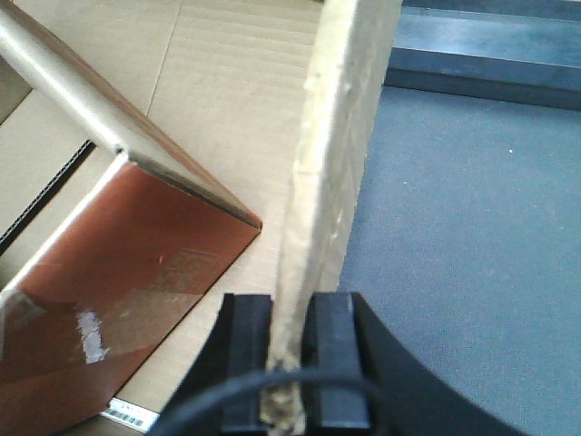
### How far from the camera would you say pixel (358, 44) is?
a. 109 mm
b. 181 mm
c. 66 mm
a

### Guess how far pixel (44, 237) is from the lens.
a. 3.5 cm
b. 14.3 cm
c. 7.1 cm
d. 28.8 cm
d

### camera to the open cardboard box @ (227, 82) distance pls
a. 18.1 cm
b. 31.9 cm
b

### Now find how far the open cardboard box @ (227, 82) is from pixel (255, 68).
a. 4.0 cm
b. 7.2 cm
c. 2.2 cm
c

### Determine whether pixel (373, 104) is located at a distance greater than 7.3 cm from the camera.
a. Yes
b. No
a

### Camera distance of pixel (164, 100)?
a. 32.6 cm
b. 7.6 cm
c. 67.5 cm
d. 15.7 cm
a

